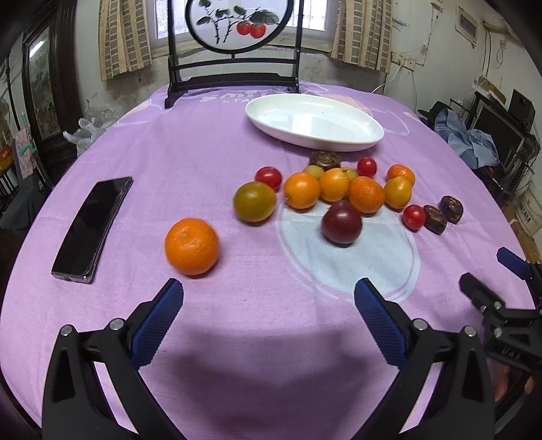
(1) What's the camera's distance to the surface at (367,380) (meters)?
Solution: 0.107m
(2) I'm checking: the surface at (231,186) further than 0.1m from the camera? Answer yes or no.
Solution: yes
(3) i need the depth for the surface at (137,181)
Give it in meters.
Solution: 0.235m
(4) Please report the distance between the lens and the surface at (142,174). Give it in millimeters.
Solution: 244mm
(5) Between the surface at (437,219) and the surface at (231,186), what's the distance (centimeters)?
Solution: 25.3cm
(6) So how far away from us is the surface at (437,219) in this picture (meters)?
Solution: 0.189m
